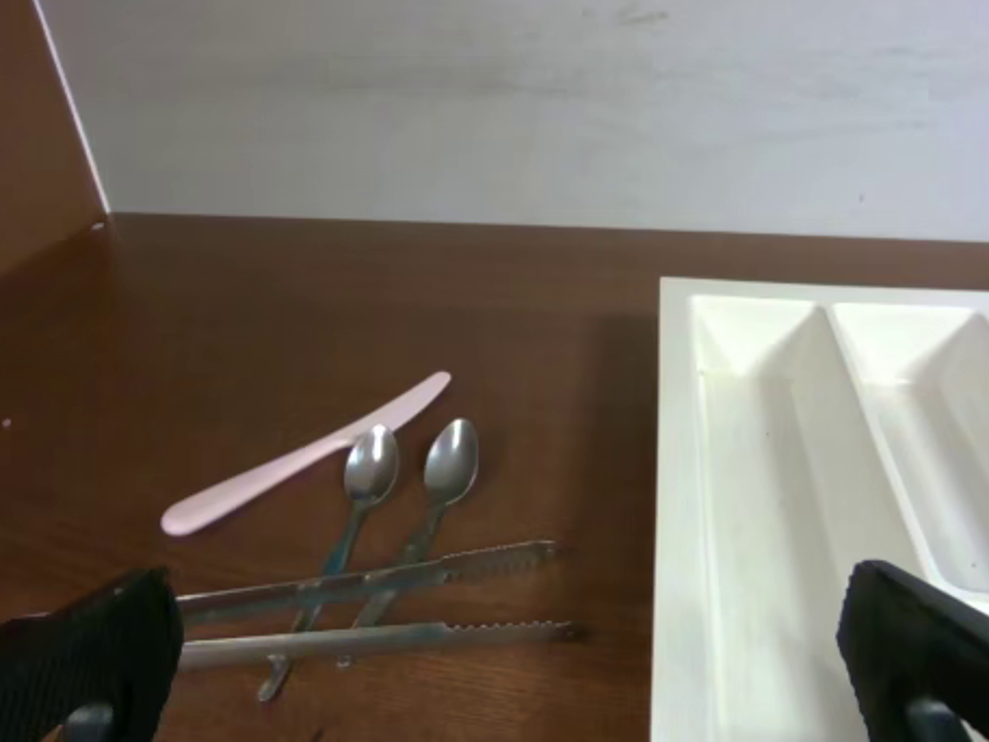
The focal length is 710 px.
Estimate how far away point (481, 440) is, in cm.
38.5
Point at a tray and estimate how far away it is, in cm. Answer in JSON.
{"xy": [871, 435], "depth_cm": 30.5}
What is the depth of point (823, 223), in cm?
57.6
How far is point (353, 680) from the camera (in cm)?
26.8
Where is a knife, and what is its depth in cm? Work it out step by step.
Position in the image: (198, 511)
Edges: (163, 529), (445, 386)
Span in pixels = √((445 - 163)² + (529 - 386)²) = 316 px
Physical span ≈ 16.7 cm
Distance = focal length · physical span / span in pixels = 710 · 16.7 / 316 = 37.5 cm
